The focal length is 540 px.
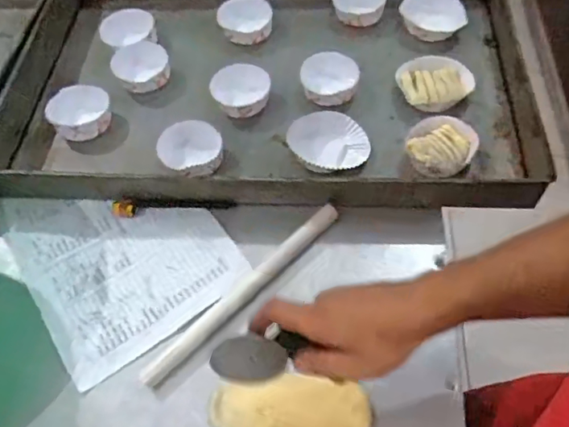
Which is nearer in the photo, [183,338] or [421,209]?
[183,338]

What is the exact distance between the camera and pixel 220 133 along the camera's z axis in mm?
692

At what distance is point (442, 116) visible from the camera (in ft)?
2.19

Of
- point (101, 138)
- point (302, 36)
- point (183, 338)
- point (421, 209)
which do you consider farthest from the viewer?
point (302, 36)

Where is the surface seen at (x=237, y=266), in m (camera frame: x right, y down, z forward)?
(-0.052, 0.058, 0.597)

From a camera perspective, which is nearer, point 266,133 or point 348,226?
point 348,226

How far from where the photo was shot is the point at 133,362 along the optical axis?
1.811 feet

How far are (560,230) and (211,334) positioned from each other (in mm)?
346

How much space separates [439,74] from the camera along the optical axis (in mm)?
708

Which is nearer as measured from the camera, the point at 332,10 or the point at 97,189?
the point at 97,189

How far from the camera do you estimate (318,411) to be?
1.662 ft

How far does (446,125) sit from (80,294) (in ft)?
1.53

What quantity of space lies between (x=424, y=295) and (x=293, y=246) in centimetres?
20.9

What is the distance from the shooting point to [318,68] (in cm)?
72.5

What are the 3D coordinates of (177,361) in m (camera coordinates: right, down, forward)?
(-0.107, 0.148, 0.553)

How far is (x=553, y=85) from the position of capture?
5.502 ft

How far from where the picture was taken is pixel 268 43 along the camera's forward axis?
0.78m

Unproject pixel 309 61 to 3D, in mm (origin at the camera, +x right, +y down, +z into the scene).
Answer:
(34, -206, 728)

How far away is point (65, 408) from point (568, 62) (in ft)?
5.57

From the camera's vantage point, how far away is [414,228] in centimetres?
60.9

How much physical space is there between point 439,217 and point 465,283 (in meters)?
0.20

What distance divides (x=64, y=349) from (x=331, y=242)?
0.30 metres

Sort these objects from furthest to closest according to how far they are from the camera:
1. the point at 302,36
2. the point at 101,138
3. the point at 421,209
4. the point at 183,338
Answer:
the point at 302,36 → the point at 101,138 → the point at 421,209 → the point at 183,338
